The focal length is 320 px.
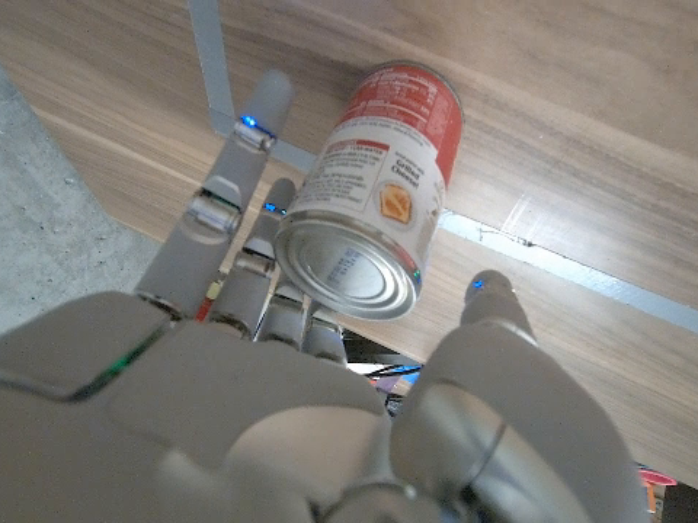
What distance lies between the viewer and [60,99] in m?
0.279

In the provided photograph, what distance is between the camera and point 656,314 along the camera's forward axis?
226 mm

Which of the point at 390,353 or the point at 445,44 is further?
the point at 390,353

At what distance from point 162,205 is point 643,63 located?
15.80 inches

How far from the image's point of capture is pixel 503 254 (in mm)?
235

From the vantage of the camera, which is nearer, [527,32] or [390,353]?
[527,32]

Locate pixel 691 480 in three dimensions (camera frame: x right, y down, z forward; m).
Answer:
(0.425, 0.252, 0.410)

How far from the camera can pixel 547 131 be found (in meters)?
0.163

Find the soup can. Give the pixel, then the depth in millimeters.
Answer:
(372, 160), 123 millimeters

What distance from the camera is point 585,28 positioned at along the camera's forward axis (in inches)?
5.10

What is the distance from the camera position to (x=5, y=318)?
363mm

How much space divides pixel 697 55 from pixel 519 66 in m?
0.058

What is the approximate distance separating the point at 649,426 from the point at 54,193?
703 millimetres

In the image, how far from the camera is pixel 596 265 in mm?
213

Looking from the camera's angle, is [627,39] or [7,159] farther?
[7,159]

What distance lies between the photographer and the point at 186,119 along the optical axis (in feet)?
0.800

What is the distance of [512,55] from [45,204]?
47.4 cm

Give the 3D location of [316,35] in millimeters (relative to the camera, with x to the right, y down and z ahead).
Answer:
(-17, -106, 166)
